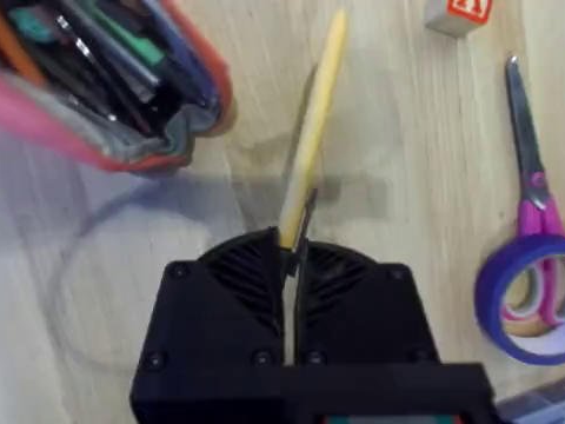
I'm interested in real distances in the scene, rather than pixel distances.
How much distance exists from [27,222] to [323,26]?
0.226m

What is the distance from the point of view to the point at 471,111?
12.22 inches

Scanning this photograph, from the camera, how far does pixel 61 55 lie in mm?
232

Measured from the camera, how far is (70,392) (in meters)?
0.288

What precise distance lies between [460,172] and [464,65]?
0.076 meters

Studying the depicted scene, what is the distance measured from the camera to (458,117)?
1.015 feet

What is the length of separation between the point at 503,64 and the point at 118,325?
0.326m

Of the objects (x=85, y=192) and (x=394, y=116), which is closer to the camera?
(x=85, y=192)

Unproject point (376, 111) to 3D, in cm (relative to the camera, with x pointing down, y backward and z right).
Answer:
(-7.0, -29.8, 6.5)

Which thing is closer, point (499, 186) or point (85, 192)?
point (85, 192)

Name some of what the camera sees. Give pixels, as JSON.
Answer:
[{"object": "orange-yellow pen", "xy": [313, 118]}, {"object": "toy block", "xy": [457, 12]}]

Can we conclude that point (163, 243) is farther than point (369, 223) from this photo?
No

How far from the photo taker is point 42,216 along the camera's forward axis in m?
0.269

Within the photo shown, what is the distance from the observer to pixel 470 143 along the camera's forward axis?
314mm

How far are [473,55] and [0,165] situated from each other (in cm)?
32.1

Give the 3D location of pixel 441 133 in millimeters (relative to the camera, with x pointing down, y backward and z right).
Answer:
(-56, -309, 115)

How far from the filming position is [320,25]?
0.928 feet

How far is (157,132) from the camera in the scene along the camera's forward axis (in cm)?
24.2
